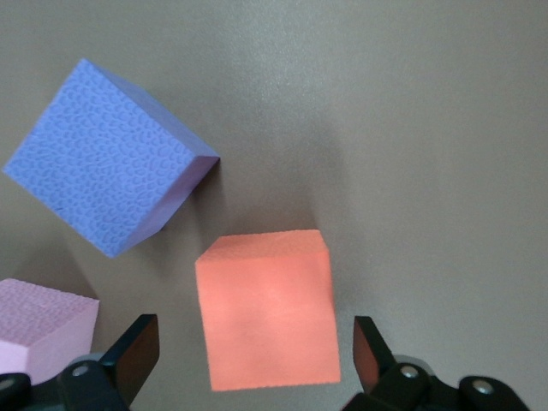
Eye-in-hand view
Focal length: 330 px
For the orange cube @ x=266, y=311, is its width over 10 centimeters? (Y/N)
N.
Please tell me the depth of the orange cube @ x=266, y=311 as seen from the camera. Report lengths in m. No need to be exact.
Somewhere near 0.15 meters.
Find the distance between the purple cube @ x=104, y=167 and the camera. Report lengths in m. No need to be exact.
Somewhere near 0.14 meters.
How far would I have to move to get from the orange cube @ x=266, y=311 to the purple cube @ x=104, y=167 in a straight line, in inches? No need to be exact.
The distance is about 4 inches.
